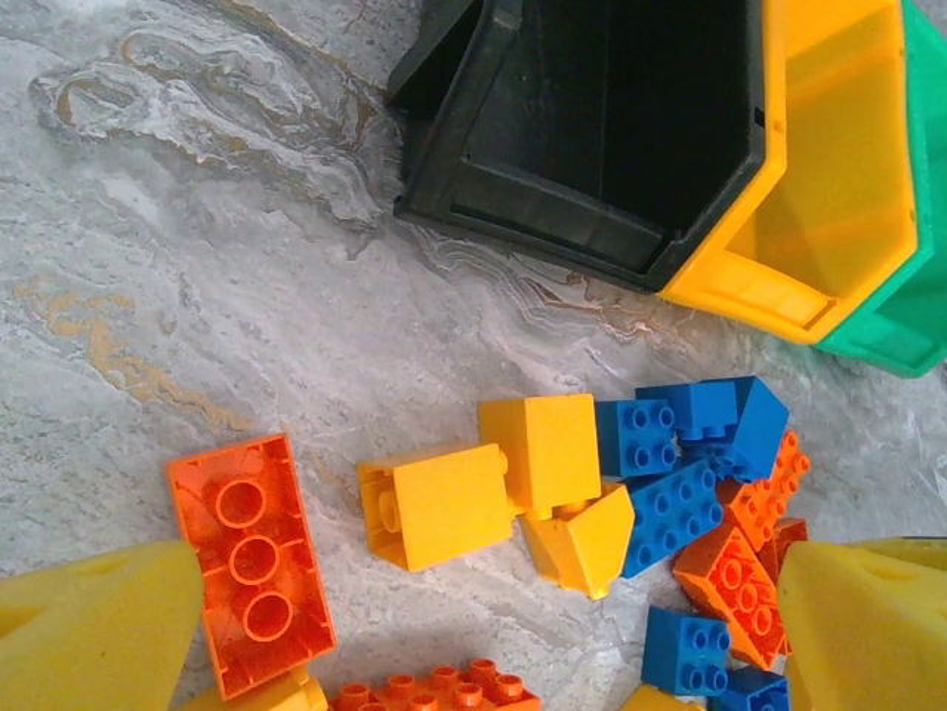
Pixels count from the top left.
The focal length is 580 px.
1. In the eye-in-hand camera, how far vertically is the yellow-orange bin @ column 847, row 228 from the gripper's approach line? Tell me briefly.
About 0.004 m up.
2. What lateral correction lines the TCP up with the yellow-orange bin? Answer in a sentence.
My estimate is 0.182 m to the right.
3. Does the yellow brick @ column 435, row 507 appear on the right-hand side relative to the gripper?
No
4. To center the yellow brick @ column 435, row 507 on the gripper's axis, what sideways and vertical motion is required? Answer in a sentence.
It's 0.016 m to the left and 0.047 m down in the gripper's frame.
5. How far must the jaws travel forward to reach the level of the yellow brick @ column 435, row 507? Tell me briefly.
Around 0.072 m to go.
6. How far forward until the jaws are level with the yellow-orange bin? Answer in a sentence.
I'd say 0.225 m.
